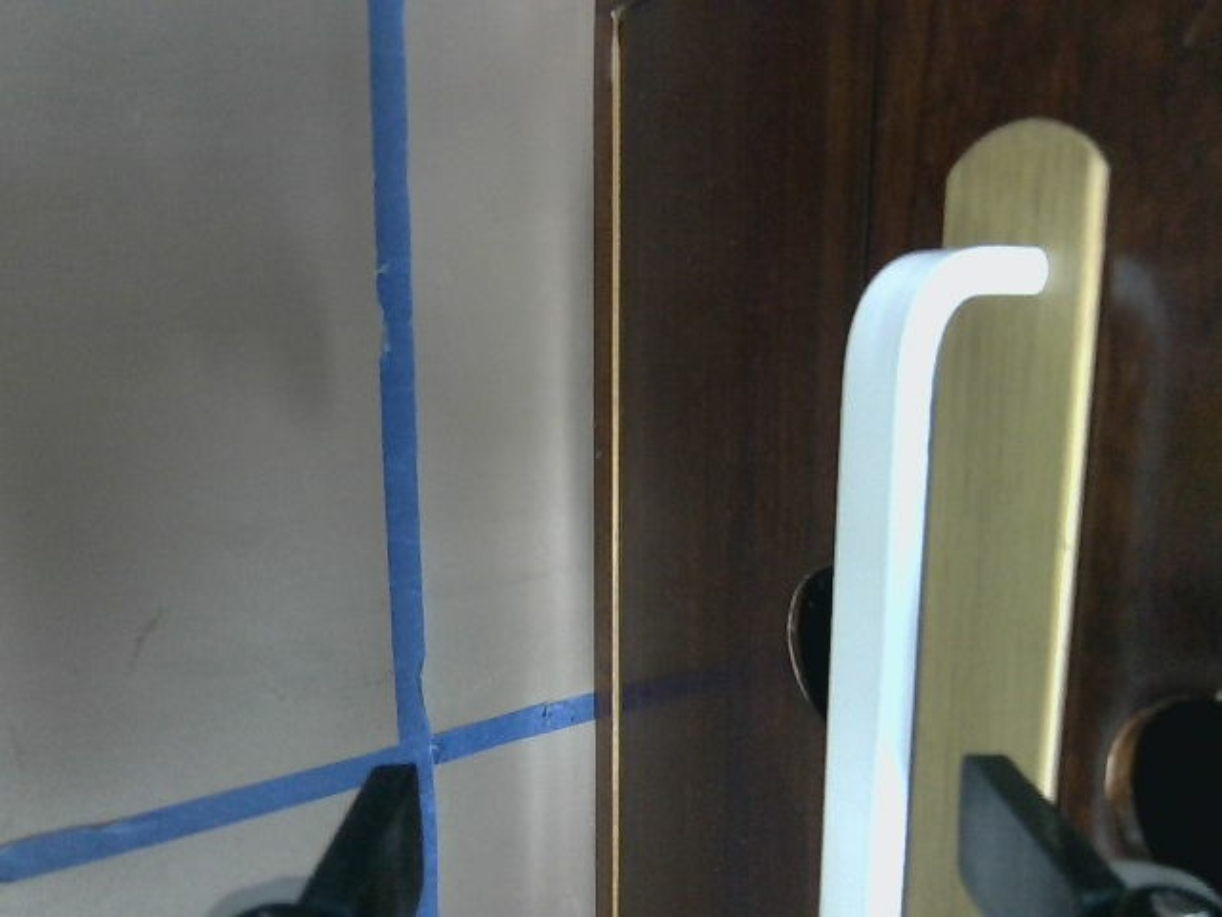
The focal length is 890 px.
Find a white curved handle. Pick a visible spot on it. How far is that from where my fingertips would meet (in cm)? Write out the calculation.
Where the fingertips would meet: at (684, 779), depth ≈ 16.0 cm
White curved handle: at (913, 297), depth ≈ 13.3 cm
Ahead = object depth - fingertip depth = 13.3 - 16.0 = -2.7 cm
Right of the fingertips ≈ 3.2 cm
Down from the fingertips ≈ -8.2 cm
Straight-line distance = sqrt(ahead^2 + right^2 + down^2) = sqrt((-2.7)^2 + 3.2^2 + (-8.2)^2) = 9.2 cm
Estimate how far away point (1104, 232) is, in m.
0.137
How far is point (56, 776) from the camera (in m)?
0.223
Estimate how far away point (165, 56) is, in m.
0.214
